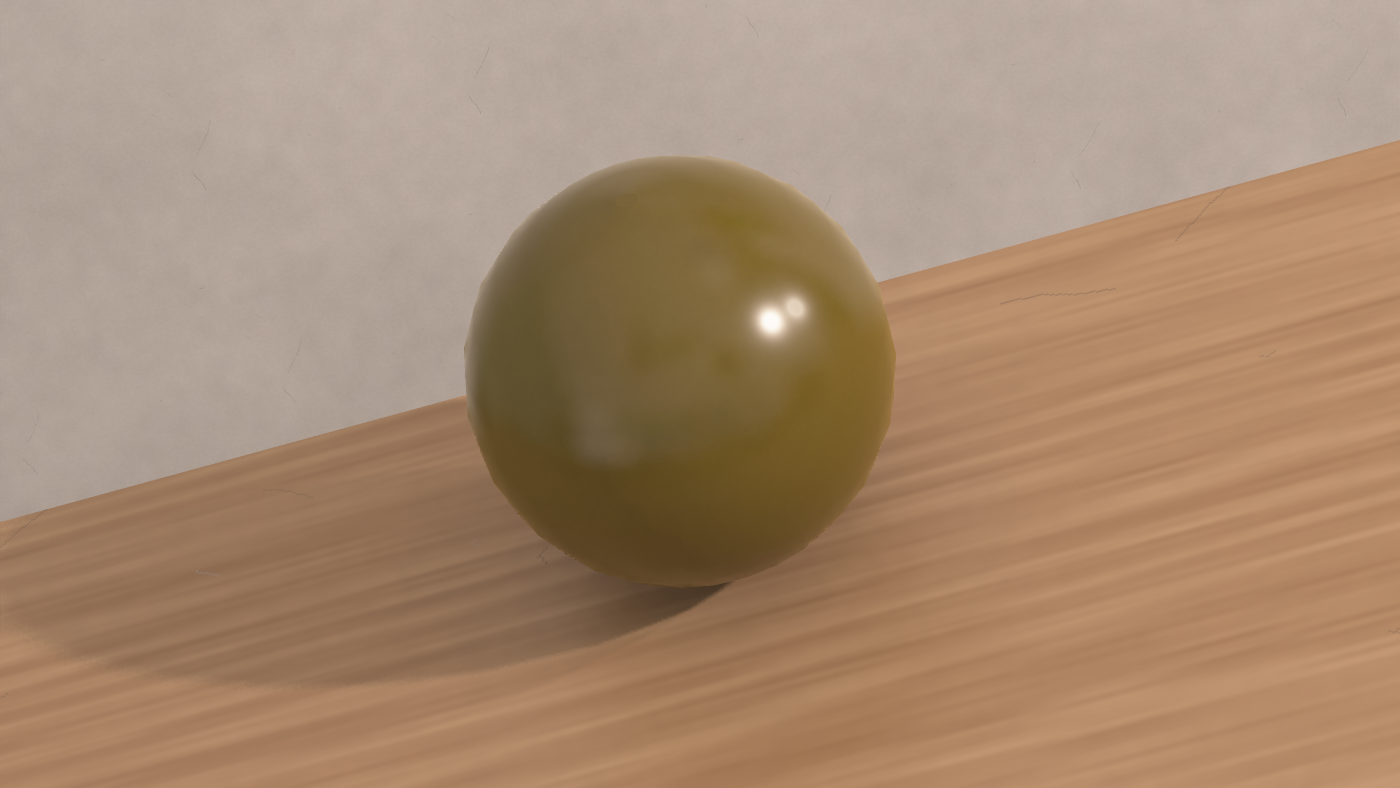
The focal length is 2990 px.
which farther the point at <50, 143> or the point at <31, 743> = The point at <50, 143>.
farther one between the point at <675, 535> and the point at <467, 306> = The point at <467, 306>.
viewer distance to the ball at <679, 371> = 14.4 in.
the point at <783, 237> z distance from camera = 14.7 in.
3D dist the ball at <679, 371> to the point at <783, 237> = 0.9 in.
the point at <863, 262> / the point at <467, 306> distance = 14.9 in.
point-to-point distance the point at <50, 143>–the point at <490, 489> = 12.5 in.
